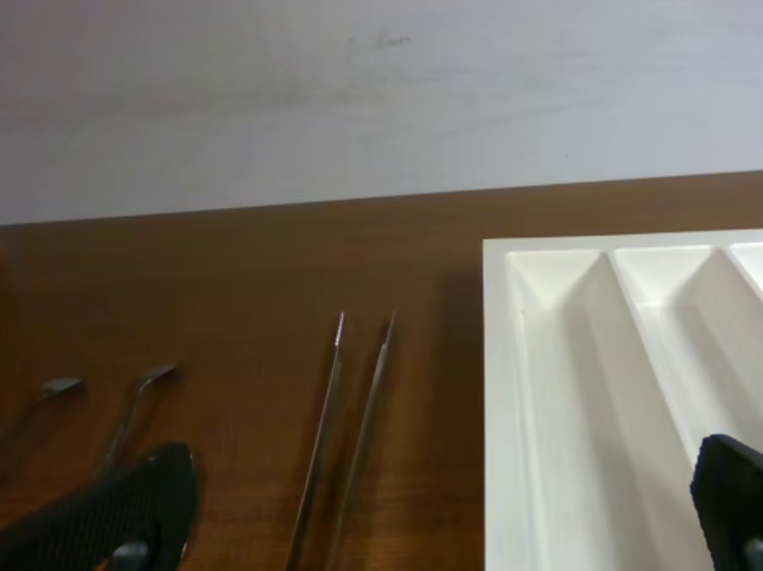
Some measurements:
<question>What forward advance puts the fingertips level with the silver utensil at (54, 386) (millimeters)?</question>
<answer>225 mm</answer>
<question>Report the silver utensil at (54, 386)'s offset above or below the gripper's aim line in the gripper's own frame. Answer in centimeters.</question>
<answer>15.6 cm down</answer>
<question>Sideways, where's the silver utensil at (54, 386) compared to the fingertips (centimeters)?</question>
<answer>27.6 cm left</answer>
